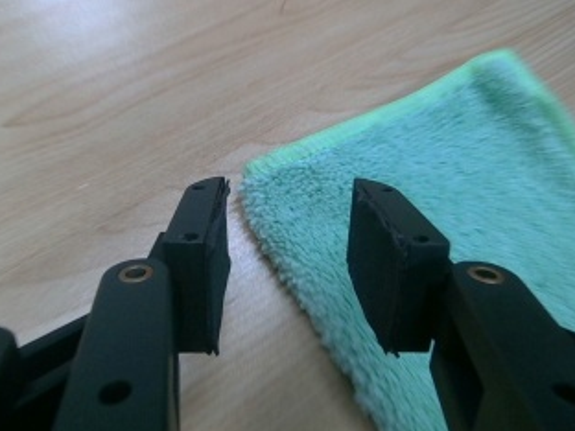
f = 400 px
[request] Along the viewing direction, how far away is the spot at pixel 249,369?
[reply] 4.7 in
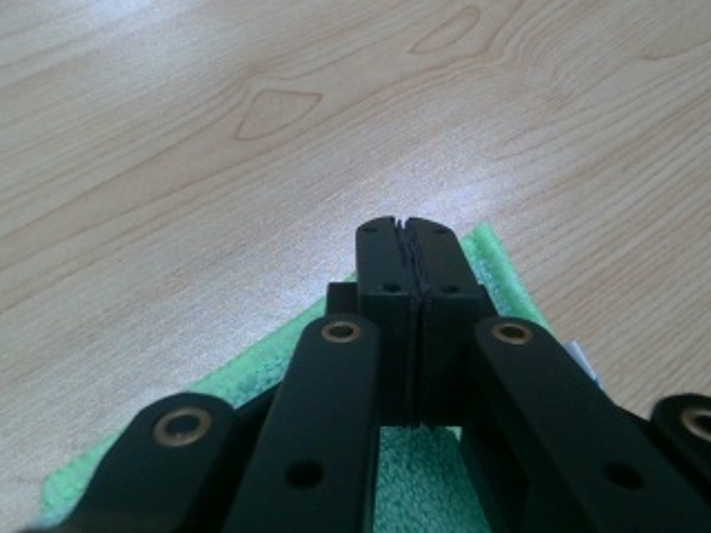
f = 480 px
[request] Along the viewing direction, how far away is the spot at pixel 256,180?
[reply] 5.7 in
